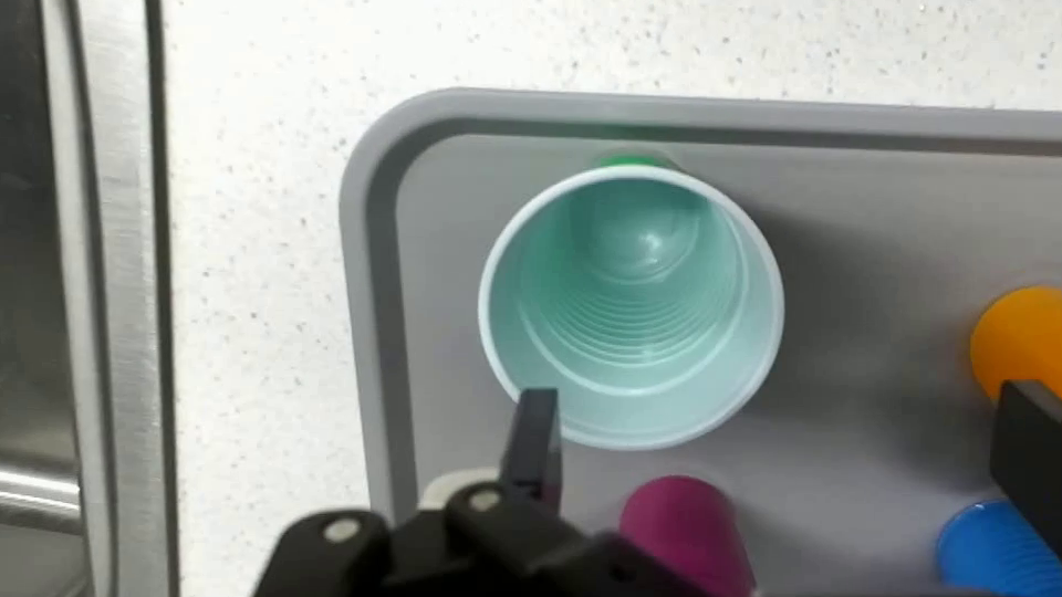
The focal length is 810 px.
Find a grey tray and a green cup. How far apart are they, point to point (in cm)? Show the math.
Grey tray: pixel (873, 190), depth ≈ 35.1 cm
Green cup: pixel (633, 303), depth ≈ 34.4 cm
Offset across the image ≈ 11.5 cm
Depth offset = 35.1 - 34.4 = 0.7 cm
Distance = √(offset across the image² + depth offset²) = √(11.5² + 0.7²) = 11.5 cm
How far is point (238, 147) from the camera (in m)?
0.347
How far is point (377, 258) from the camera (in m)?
0.354
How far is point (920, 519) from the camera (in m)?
0.418
